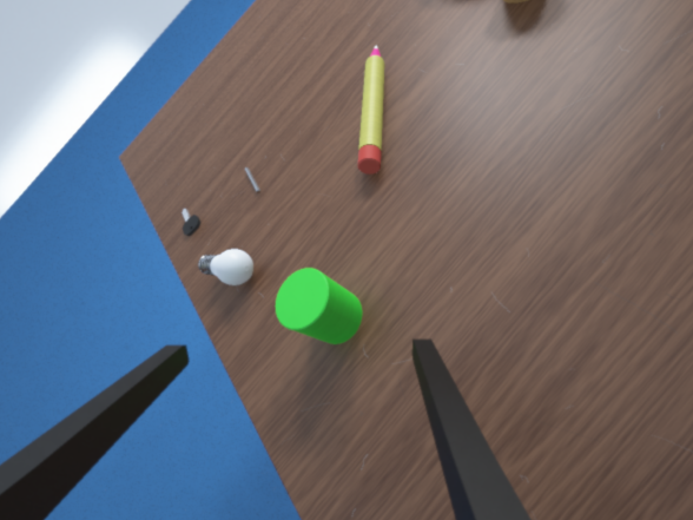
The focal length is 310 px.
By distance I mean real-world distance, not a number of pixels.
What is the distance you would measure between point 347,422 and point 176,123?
1.614 ft

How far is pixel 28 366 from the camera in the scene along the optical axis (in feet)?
5.802

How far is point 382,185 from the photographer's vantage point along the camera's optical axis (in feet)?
0.740

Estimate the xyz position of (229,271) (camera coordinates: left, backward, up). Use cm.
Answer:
(8.7, -23.2, -0.9)

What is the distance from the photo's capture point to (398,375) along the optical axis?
0.164 metres

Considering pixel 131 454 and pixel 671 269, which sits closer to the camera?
pixel 671 269

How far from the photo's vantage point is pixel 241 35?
49.3 cm

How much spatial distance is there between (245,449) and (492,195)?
1.006m

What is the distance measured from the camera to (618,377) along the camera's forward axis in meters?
0.121

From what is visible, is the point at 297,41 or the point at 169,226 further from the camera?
the point at 297,41

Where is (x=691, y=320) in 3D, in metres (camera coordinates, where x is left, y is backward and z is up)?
(-0.139, -0.118, -0.024)

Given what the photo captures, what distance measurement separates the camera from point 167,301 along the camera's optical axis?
1.389 metres

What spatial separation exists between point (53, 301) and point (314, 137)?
2470 millimetres

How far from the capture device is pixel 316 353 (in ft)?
0.639

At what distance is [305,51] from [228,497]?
1.076 m

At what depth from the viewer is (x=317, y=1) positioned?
0.410m
